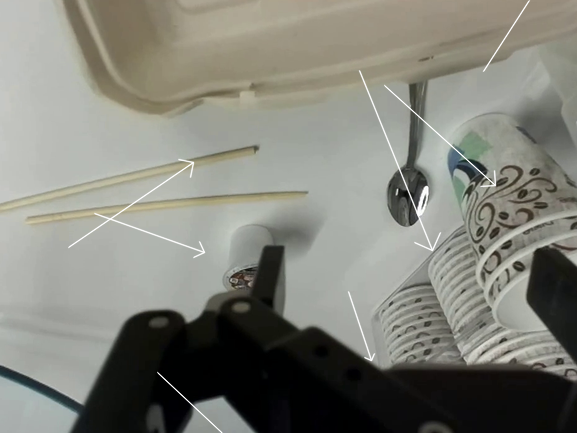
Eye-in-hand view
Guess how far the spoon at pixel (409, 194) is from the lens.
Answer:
387 millimetres.
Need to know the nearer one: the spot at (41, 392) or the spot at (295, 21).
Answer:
The spot at (295, 21).
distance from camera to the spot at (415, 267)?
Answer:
482 millimetres.
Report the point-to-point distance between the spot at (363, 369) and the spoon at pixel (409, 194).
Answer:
318 millimetres.
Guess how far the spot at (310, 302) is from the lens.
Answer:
512 millimetres.
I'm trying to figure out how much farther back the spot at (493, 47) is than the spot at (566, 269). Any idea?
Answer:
72 millimetres.
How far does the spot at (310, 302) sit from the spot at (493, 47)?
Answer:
359 millimetres.
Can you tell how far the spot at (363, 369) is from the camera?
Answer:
86 millimetres.
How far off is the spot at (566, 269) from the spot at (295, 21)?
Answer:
184 millimetres.
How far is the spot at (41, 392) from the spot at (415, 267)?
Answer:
461 millimetres.
